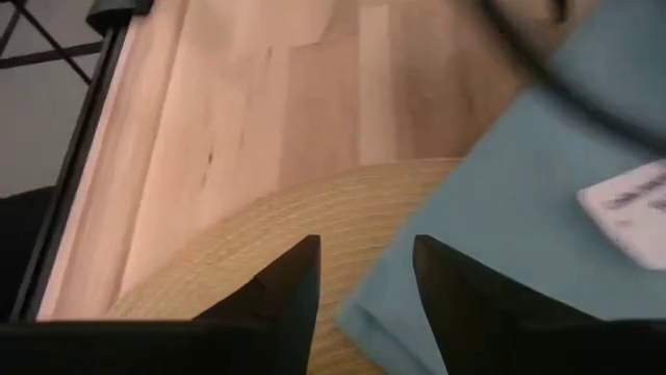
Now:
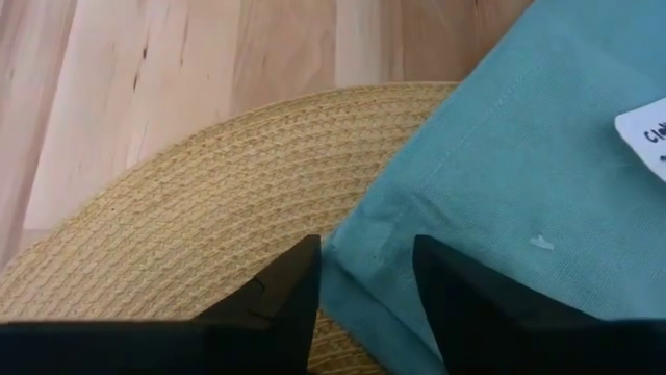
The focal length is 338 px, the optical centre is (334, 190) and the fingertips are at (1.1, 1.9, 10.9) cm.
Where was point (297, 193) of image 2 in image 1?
[330, 247]
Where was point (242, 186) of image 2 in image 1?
[288, 242]
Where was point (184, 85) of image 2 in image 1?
[242, 174]
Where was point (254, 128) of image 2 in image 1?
[296, 197]
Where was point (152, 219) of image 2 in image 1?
[220, 268]
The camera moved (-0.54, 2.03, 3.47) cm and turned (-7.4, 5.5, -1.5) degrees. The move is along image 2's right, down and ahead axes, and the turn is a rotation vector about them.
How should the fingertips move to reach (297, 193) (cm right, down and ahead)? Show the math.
Match in image 1: (330, 247)
Lens distortion: small
Without the rotation = (330, 247) rotated by (7.4, -5.5, 1.5) degrees = (297, 202)
Disparity in y = 202 − 193 = 9 px, too small to triangulate
Depth by eye ≈ 11.5 cm
Right of the camera = (x − centre x) × depth ÷ focal length = (297 − 334) × 11.5 ÷ 338 = -1.3 cm
Down from the camera = (y − centre y) × depth ÷ focal length = (193 − 190) × 11.5 ÷ 338 = 0.1 cm
Offset = (right, down, depth) − fingertips = (-1.3, 0.1, 11.5) − (1.1, 1.9, 10.9) = (-2.4, -1.8, 0.6) cm
Between the fingers? maybe
